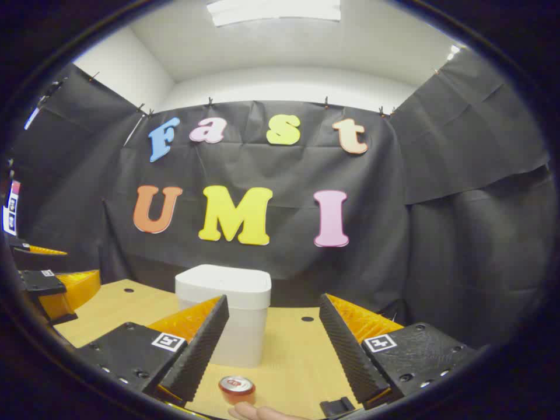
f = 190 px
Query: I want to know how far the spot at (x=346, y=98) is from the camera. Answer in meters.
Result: 1.169 m.
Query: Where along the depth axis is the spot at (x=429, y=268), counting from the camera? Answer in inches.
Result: 23.2 in.
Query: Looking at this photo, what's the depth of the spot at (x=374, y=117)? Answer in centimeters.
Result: 102.0 cm.
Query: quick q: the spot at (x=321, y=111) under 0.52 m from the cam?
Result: No.
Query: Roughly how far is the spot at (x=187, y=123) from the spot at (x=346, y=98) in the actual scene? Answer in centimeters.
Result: 122.1 cm.
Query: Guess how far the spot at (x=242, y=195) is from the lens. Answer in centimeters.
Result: 92.2 cm.
